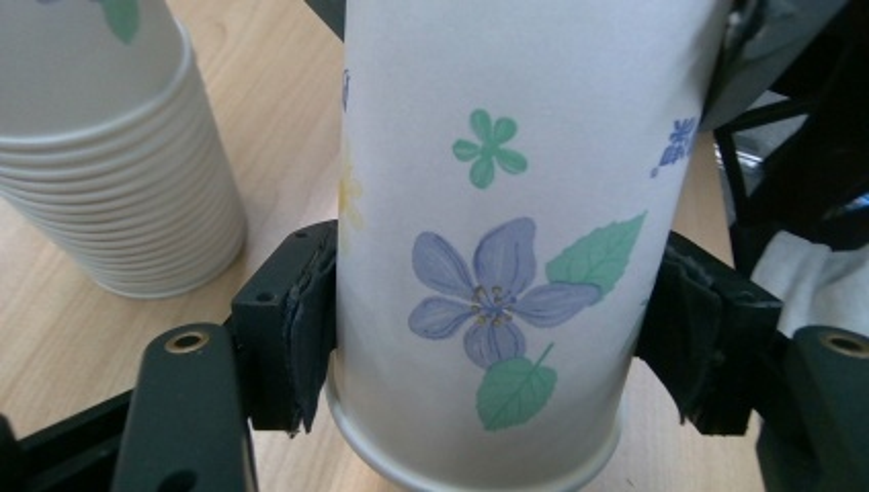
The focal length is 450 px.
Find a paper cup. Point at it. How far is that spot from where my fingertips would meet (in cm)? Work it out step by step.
Where the fingertips would meet: pixel (474, 271), depth: about 11.2 cm
Paper cup: pixel (523, 101), depth: about 5.5 cm
Ahead = object depth - fingertip depth = 5.5 - 11.2 = -5.7 cm
Right of the fingertips: about 0.1 cm
Down from the fingertips: about -2.4 cm
Total distance = sqrt(ahead^2 + right^2 + down^2) = sqrt((-5.7)^2 + 0.1^2 + (-2.4)^2) = 6.2 cm
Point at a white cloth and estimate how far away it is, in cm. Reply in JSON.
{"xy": [816, 277], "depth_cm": 23.7}
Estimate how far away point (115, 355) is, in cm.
17.7
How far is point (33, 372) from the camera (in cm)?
17.0
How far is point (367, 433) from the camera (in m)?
0.086
